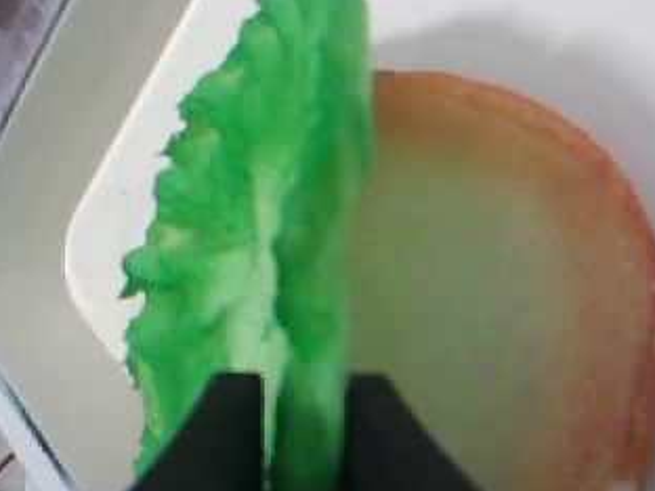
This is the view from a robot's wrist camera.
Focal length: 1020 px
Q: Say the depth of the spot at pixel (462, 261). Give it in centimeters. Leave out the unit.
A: 17.0
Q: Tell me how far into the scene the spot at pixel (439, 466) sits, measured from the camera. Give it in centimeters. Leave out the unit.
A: 9.5
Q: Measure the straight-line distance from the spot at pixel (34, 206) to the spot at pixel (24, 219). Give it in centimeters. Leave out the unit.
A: 0.4
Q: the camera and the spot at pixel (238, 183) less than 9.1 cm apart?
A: No.
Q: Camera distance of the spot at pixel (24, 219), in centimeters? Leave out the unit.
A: 24.6
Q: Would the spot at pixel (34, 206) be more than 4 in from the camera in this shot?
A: Yes.
